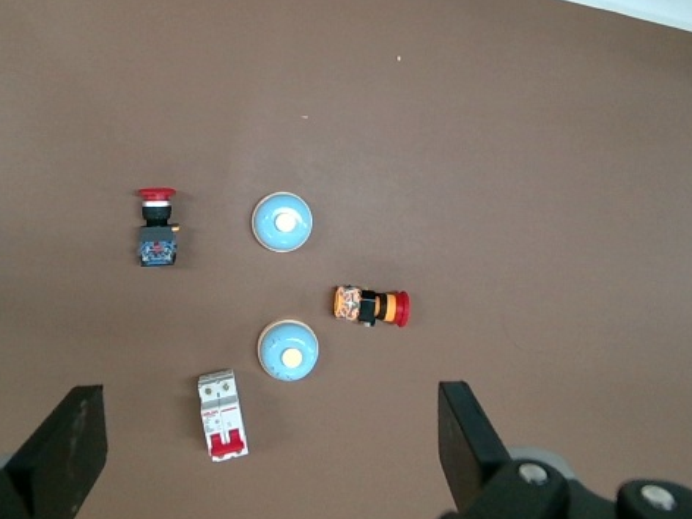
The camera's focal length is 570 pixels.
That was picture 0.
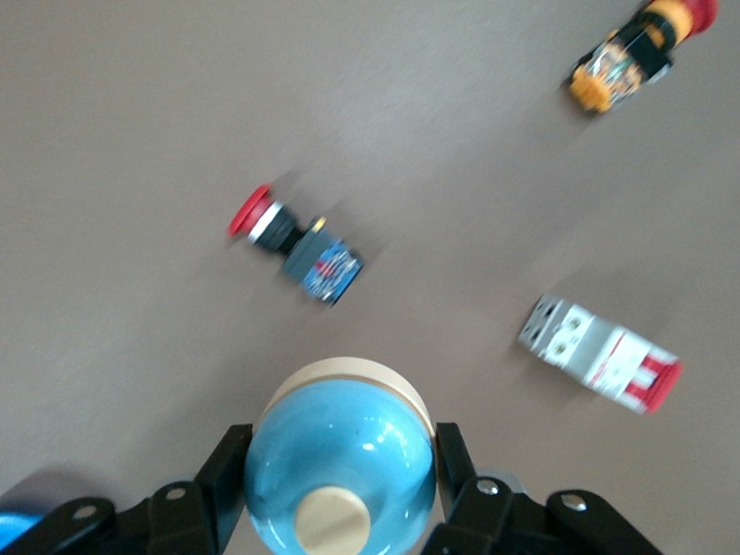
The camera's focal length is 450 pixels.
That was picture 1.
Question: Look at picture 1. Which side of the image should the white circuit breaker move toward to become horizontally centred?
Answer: left

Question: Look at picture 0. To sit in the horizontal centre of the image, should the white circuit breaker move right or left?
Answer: right

